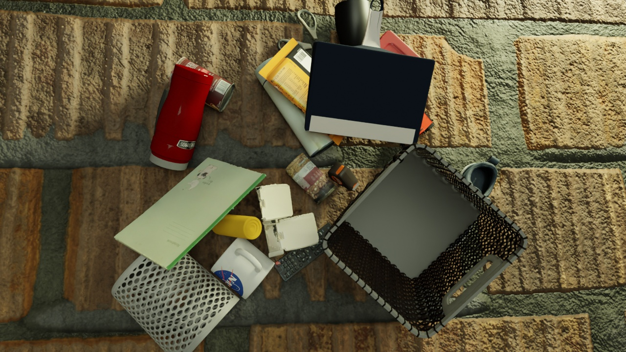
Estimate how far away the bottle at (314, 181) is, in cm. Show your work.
Opposite edges: (293, 160), (328, 195)
Actual span across the view ≈ 10.8 cm
Span in the image = √((328 − 293)² + (195 − 160)²) = 49 px
Focal length ≈ 450 px
Distance = focal length × actual span / span in the image = 450 × 10.8 / 49 = 99.2 cm
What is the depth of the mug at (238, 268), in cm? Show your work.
Opposite edges: (224, 251), (261, 282)
Actual span across the view ≈ 9.4 cm
Span in the image = √((261 − 224)² + (282 − 251)²) = 48 px
Distance = focal length × actual span / span in the image = 450 × 9.4 / 48 = 88.1 cm
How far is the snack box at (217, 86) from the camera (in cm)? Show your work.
Opposite edges: (176, 63), (232, 94)
Actual span across the view ≈ 13.7 cm
Span in the image = √((232 − 176)² + (94 − 63)²) = 64 px
Distance = focal length × actual span / span in the image = 450 × 13.7 / 64 = 96.3 cm
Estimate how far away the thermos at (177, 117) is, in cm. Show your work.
Opposite edges: (194, 68), (165, 168)
Actual span across the view ≈ 21.0 cm
Span in the image = √((194 − 165)² + (168 − 68)²) = 104 px
Distance = focal length × actual span / span in the image = 450 × 21.0 / 104 = 90.9 cm
